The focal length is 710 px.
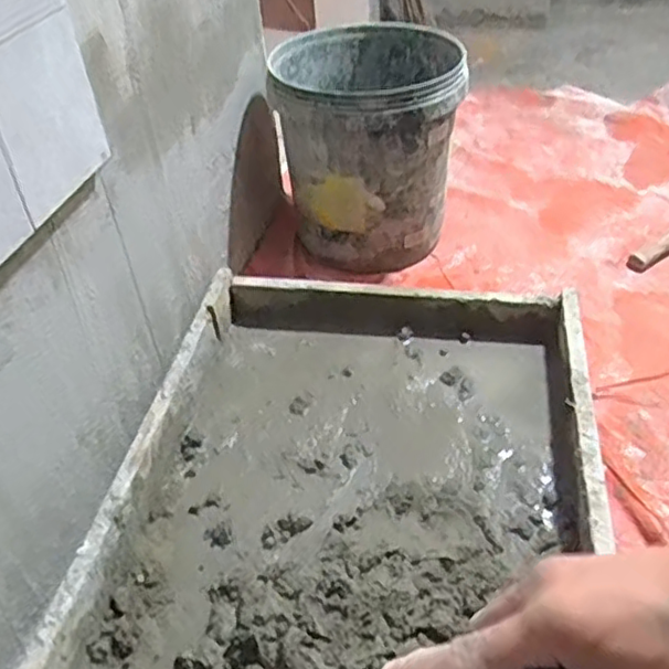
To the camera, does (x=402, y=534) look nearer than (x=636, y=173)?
Yes

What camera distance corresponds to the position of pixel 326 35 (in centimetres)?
124.6

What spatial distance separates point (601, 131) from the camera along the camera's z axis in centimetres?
162.7

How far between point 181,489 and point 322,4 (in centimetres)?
177.9

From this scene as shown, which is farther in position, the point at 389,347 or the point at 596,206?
the point at 596,206

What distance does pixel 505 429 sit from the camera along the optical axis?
90.3 centimetres

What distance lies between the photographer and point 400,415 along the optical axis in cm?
93.2

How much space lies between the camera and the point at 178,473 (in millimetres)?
876

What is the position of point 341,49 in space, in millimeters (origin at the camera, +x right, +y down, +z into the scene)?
(13, -509, 1266)

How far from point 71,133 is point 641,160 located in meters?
1.222

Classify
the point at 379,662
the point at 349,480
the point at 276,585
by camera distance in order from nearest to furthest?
the point at 379,662, the point at 276,585, the point at 349,480

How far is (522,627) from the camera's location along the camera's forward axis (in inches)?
11.72

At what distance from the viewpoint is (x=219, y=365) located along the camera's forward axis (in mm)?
1026

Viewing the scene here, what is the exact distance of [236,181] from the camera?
1171 mm

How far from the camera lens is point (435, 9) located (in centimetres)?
224.1

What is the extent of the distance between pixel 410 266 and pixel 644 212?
1.565 feet

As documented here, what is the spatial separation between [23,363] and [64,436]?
0.390 ft

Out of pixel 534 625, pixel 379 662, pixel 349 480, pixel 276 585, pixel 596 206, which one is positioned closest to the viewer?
pixel 534 625

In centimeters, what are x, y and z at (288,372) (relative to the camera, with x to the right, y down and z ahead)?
(-6.6, 5.5, 101.8)

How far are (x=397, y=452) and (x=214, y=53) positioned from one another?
63.6cm

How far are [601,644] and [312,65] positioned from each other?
3.786 ft

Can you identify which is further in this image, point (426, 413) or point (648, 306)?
point (648, 306)

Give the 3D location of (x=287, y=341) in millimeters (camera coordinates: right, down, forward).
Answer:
(-71, 11, 1071)
